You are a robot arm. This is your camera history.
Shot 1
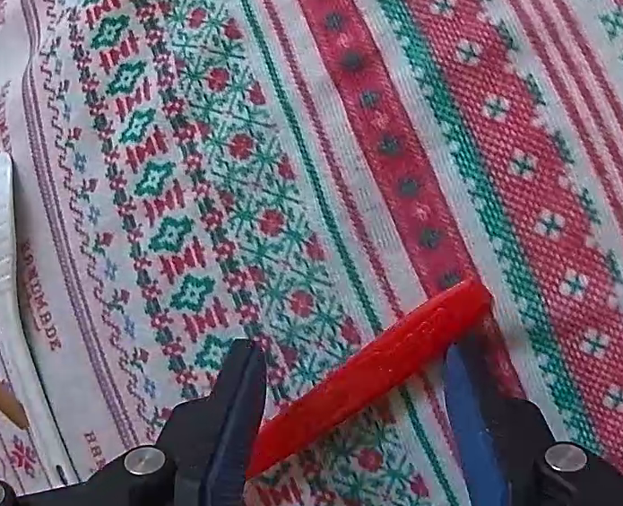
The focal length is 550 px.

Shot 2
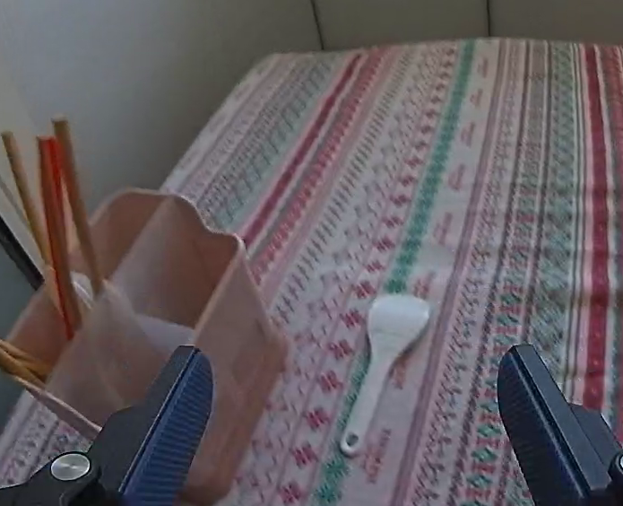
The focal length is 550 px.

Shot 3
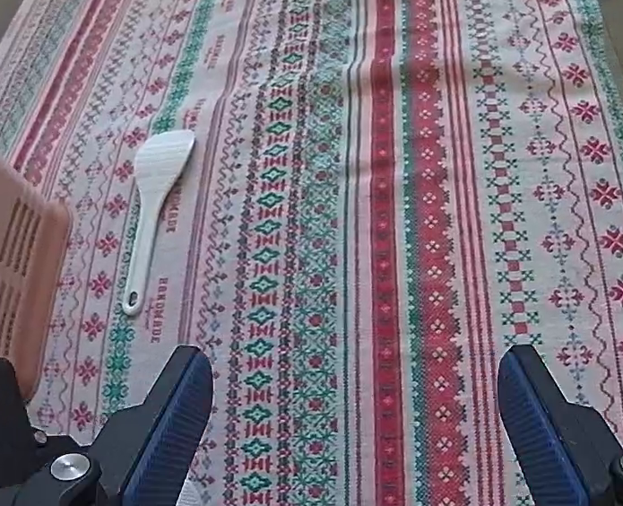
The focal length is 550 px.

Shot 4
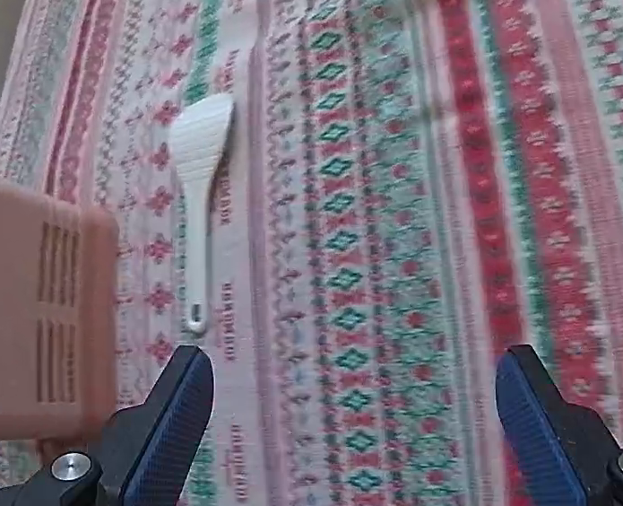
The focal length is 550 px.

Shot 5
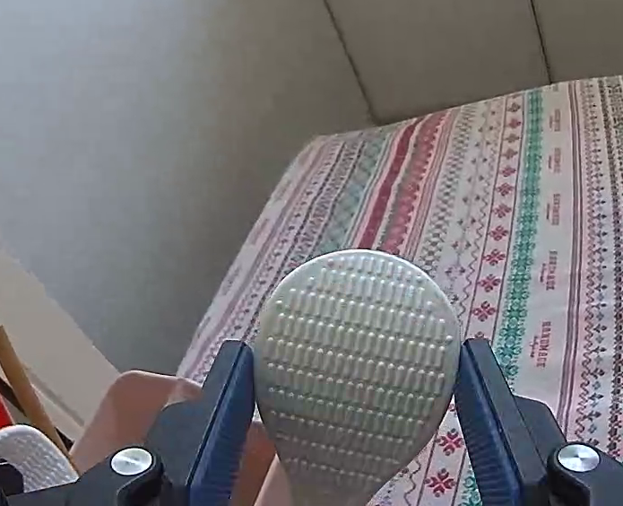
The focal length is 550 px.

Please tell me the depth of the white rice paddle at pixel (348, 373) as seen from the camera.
~11.7 cm.

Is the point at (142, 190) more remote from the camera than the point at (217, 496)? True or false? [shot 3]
True.

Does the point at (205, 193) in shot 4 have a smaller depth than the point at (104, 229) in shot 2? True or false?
True.

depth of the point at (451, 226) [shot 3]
~28.7 cm.

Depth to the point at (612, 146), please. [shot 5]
~45.6 cm.

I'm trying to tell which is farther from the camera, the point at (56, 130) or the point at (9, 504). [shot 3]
The point at (56, 130).

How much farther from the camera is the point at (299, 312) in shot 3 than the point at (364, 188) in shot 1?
16.0 cm.

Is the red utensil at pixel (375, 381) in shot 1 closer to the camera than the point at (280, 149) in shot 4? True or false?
True.

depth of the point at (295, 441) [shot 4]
~24.8 cm.

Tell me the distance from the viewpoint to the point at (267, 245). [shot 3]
~31.6 cm.

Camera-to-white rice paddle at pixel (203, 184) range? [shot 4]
~30.0 cm.

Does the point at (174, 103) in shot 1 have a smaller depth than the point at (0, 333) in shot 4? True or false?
True.

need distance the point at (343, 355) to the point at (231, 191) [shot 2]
~24.1 cm.

